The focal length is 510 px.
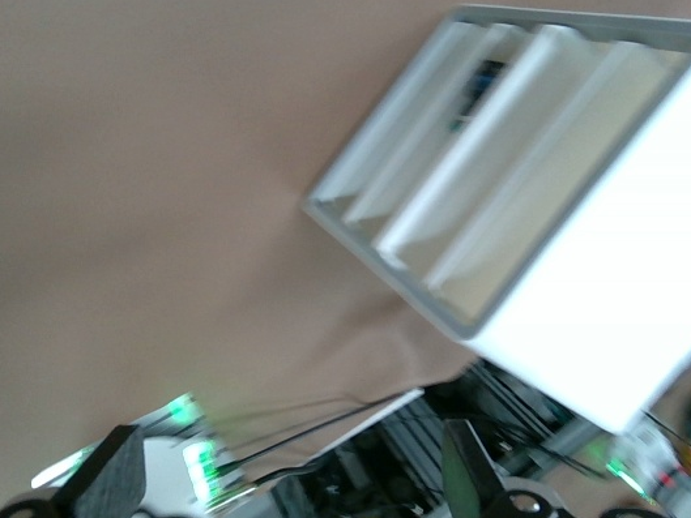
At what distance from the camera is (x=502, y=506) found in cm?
10.7

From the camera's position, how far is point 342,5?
49.9 centimetres

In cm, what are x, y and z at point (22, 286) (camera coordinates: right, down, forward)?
(-31.5, 2.7, 48.2)

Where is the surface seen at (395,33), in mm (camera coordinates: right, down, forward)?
(54, -246, 542)

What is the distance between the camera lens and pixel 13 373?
51.8 centimetres

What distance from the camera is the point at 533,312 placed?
0.378 metres

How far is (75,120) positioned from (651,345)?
22.81 inches

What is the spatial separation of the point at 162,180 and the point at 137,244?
75 mm

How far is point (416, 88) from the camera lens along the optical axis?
56.0 cm

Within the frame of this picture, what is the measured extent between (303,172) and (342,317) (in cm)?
23.4

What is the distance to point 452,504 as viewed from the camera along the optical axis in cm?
13.9

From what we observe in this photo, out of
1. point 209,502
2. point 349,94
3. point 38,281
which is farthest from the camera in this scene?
point 209,502

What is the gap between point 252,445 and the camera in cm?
75.9

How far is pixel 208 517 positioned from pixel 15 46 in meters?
0.551

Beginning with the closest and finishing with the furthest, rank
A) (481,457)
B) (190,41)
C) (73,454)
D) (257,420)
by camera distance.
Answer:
(481,457) → (190,41) → (73,454) → (257,420)

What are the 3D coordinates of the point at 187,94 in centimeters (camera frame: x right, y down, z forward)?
(-15.0, -15.7, 47.0)

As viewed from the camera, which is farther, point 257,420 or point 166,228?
point 257,420

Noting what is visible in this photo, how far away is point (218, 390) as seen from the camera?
0.673 meters

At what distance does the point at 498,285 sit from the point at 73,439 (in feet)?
1.721

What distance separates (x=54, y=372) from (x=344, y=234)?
0.350 m

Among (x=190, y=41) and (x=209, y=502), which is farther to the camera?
(x=209, y=502)

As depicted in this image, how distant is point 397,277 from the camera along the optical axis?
44.6 cm

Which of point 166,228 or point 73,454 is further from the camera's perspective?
point 73,454
